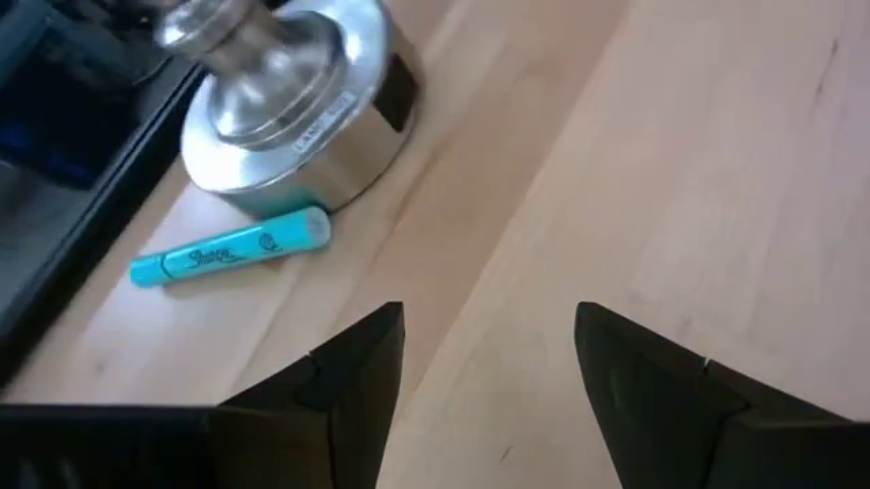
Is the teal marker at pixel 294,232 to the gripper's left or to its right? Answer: left
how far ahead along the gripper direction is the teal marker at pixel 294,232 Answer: 0.086 m
